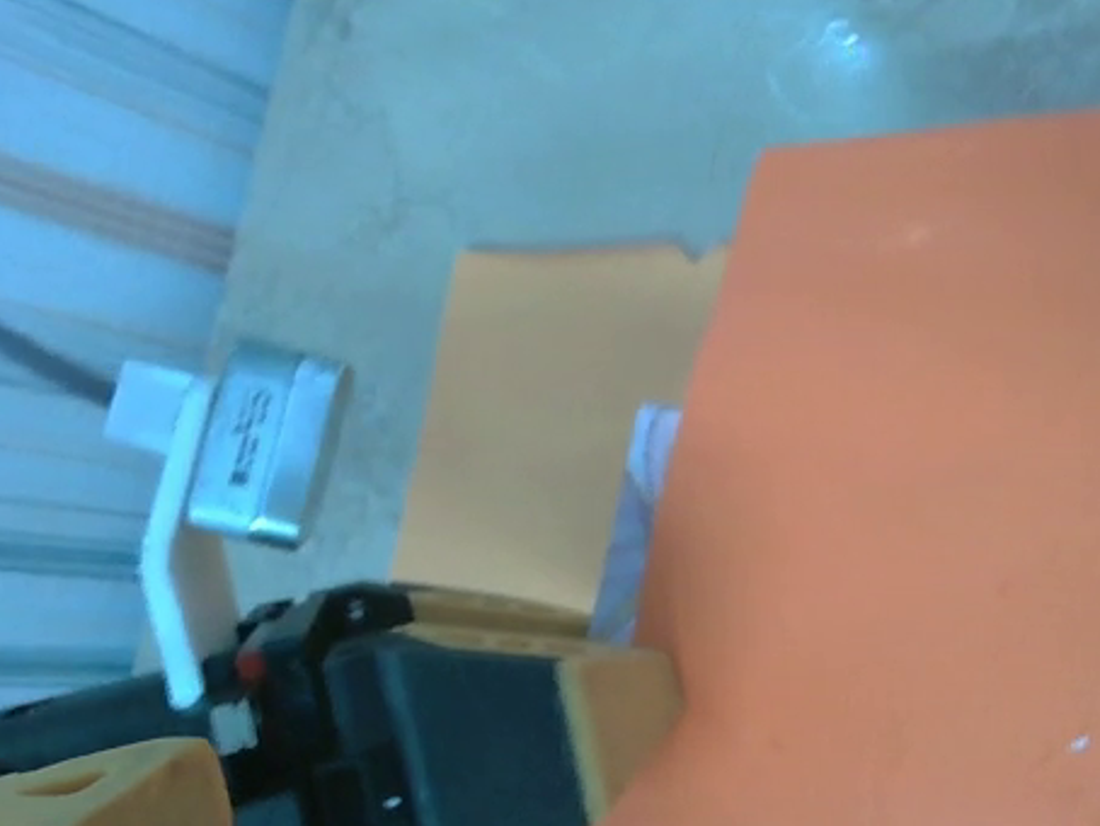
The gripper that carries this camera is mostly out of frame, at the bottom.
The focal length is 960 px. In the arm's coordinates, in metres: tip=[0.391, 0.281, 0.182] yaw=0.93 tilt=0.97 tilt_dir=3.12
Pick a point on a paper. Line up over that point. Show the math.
Paper: at (1045, 386)
Going straight down, the gripper lands at: (1061, 751)
Offset right in the image ≈ 0.004 m
Offset up in the image ≈ 0.067 m
Image right, in the arm's axes = (cos(yaw), sin(yaw)) = (cos(0.93), sin(0.93)) = (0.598, 0.802)
Image up, in the arm's axes = (-sin(yaw), cos(yaw)) = (-0.802, 0.598)
Move = offset right × image right + offset up × image up = 0.004 × (0.598, 0.802) + 0.067 × (-0.802, 0.598) = (-0.051, 0.043) m
Goal = tip + move = (0.391, 0.281) + (-0.051, 0.043) = (0.340, 0.324) m
Length of the move = √((-0.051)² + 0.043²) = 0.067 m
Lined up already (within 0.02 m)? 0.067 ≥ 0.02, so no
